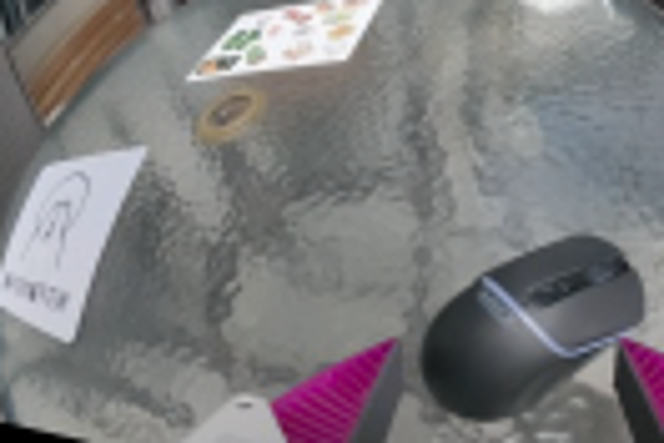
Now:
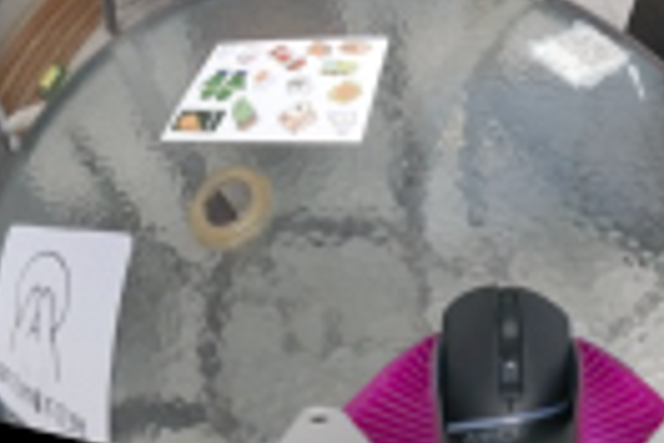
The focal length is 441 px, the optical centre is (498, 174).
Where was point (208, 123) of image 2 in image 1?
[225, 66]
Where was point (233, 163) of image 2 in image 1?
[241, 88]
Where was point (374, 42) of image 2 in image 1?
out of view
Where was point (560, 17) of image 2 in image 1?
out of view
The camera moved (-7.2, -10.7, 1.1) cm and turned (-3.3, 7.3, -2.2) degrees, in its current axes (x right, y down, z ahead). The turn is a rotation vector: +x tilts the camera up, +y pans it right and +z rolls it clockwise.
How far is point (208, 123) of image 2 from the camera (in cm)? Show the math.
In image 1: (225, 66)
Lens distortion: too large to triangulate
Depth by eye ≈ 35.0 cm
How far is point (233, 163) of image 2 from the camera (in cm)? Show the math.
In image 1: (241, 88)
Lens distortion: too large to triangulate
Depth by eye ≈ 32.3 cm
